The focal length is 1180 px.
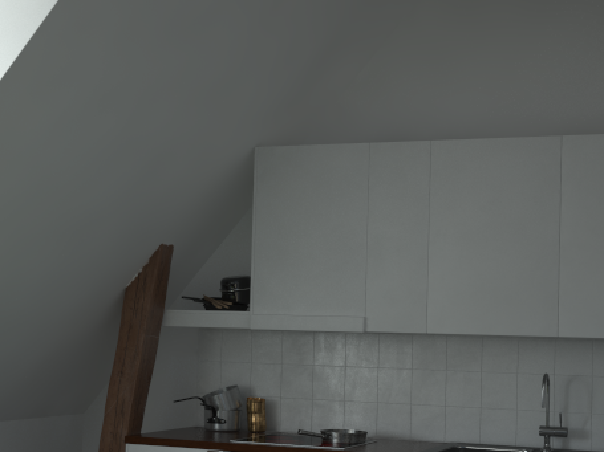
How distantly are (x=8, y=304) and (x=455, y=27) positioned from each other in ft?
8.65

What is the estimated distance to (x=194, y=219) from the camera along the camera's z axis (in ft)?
19.5

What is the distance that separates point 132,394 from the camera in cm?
582

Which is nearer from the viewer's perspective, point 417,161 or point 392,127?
point 417,161

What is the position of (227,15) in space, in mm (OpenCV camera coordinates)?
(-305, -859, 4845)

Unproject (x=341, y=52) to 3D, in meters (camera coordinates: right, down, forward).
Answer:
(0.20, -0.86, 5.88)

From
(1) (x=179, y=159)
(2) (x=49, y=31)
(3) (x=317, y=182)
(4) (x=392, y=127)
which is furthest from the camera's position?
(4) (x=392, y=127)

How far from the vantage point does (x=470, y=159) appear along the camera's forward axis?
548cm

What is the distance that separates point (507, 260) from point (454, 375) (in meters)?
0.79

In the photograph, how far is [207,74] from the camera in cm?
506

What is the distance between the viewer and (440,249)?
18.0ft

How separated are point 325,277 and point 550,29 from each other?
64.9 inches

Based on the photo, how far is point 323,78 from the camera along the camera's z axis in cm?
593

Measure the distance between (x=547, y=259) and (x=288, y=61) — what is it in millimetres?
1494

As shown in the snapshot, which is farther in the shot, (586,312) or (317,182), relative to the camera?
(317,182)

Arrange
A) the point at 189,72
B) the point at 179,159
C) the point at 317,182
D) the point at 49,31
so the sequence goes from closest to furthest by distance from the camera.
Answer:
the point at 49,31, the point at 189,72, the point at 179,159, the point at 317,182

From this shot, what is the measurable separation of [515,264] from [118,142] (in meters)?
1.86

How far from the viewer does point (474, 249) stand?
5.43m

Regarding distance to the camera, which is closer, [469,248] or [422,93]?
[469,248]

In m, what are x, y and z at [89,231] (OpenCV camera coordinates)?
(-0.95, 0.02, 5.22)

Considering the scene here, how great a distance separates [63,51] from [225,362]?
257 centimetres

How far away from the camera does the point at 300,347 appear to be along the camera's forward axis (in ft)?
20.3

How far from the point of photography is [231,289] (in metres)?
6.07
